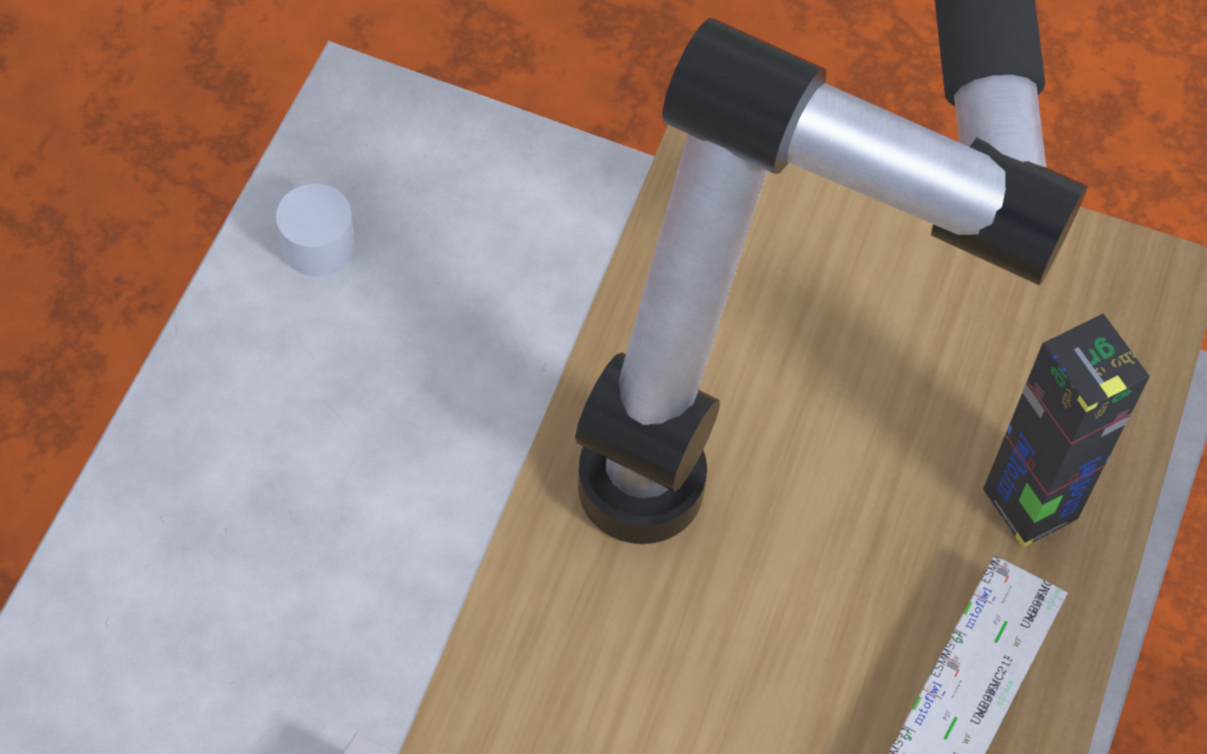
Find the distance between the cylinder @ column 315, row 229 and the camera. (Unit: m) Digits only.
1.46
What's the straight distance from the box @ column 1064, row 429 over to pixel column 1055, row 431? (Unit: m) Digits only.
0.01
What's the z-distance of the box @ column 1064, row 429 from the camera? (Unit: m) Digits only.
1.29
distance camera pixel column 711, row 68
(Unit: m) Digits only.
1.16
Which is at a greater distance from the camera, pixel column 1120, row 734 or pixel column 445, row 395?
pixel column 1120, row 734
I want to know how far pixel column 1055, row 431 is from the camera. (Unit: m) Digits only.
1.30
